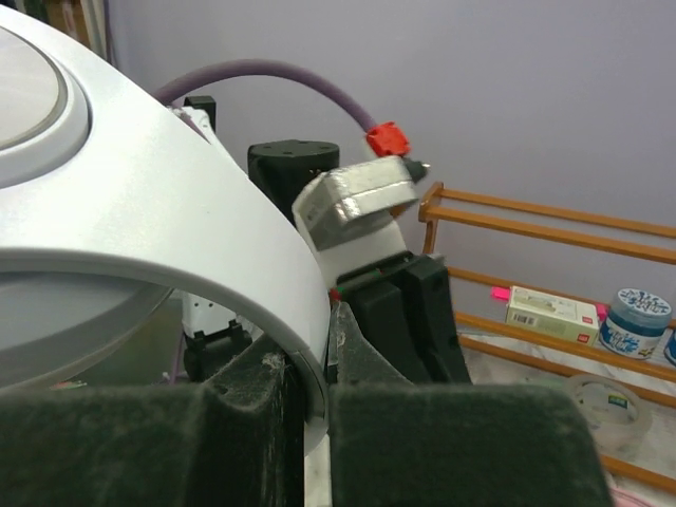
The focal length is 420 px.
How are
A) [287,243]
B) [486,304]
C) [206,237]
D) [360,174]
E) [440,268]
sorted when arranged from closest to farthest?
[206,237] → [287,243] → [360,174] → [440,268] → [486,304]

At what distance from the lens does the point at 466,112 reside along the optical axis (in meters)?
0.676

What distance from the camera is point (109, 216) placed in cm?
6.5

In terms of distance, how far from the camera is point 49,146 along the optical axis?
2.52 inches

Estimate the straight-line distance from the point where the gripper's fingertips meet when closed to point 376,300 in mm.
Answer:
53

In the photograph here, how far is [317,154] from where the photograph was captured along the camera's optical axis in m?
0.249

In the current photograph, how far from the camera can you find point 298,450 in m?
0.101

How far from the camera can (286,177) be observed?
0.246m

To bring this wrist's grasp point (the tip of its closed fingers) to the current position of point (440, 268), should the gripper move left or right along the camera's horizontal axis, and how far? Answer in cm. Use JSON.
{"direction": "right", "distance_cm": 5.7}

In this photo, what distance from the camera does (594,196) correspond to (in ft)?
2.329

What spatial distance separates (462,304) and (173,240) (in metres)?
0.607

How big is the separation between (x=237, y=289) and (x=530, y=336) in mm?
559

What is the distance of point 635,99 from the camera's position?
63.4 centimetres

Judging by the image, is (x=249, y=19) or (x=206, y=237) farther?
(x=249, y=19)

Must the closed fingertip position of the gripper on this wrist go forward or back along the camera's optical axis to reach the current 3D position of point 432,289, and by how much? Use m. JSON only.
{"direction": "forward", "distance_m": 0.061}

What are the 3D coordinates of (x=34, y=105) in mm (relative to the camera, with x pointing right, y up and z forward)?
(-50, 25, 67)

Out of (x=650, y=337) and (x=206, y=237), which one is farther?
(x=650, y=337)

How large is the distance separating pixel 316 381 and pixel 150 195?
0.059m

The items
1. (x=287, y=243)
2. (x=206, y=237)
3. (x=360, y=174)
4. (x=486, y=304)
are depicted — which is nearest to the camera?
(x=206, y=237)

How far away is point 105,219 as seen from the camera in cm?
6.4

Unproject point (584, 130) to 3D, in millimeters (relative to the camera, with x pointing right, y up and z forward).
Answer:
(394, 204, 664)

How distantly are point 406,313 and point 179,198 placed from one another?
0.158 meters

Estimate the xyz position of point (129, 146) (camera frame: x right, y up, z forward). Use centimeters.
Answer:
(-3.9, 2.0, 7.5)

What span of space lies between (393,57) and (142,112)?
650 millimetres

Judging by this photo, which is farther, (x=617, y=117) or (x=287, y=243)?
(x=617, y=117)

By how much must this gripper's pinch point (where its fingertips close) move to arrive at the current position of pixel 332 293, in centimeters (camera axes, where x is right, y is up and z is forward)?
(0.1, 0.2, 5.0)

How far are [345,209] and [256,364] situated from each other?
10.0 centimetres
